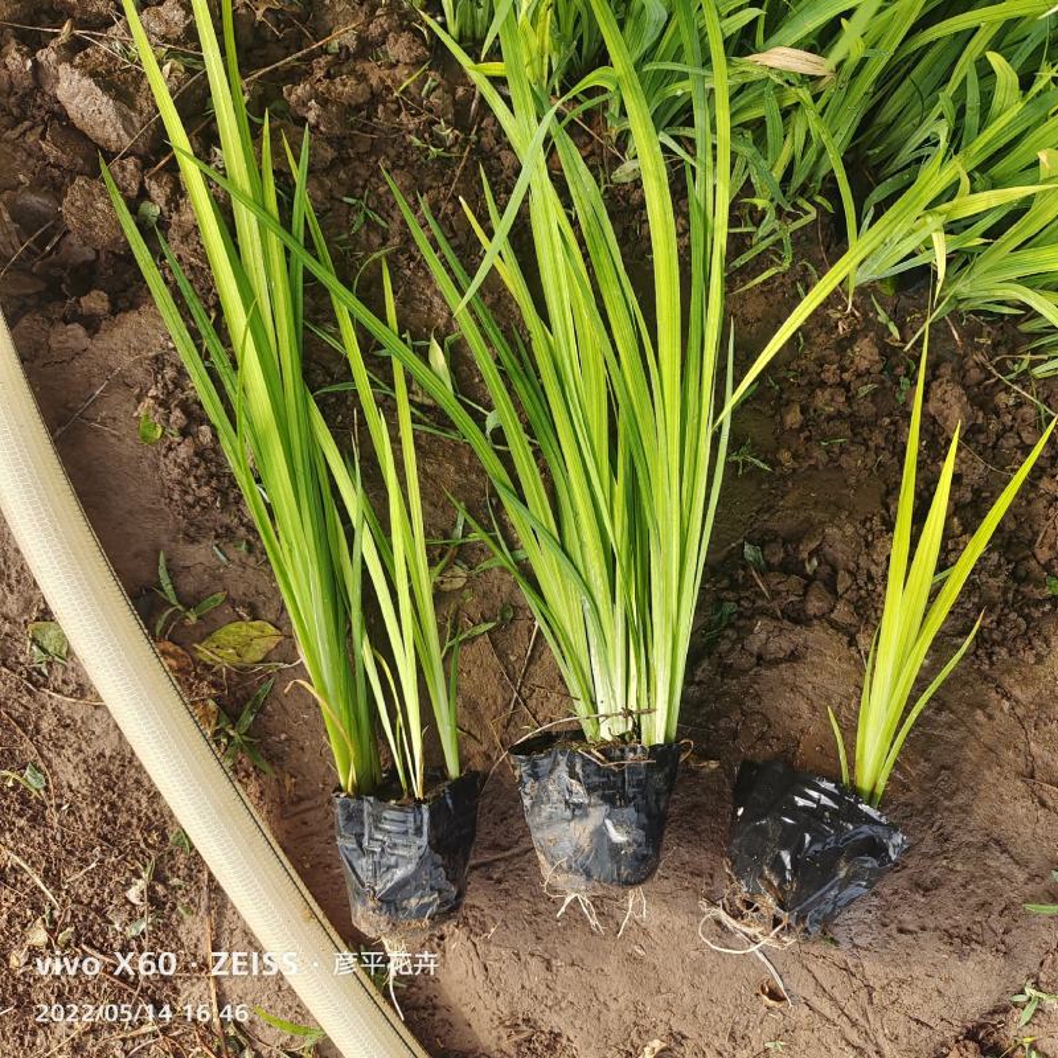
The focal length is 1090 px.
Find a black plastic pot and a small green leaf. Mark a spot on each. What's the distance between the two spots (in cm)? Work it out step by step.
Black plastic pot: pixel (807, 843), depth ≈ 61.6 cm
Small green leaf: pixel (240, 643), depth ≈ 65.5 cm
Difference across the image ≈ 34.9 cm
Depth difference = 65.5 − 61.6 = 3.9 cm
Distance = √(difference across the image² + depth difference²) = √(34.9² + 3.9²) = 35.1 cm
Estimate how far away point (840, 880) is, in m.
0.620
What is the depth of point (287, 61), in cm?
64.8
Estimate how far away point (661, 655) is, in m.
0.602
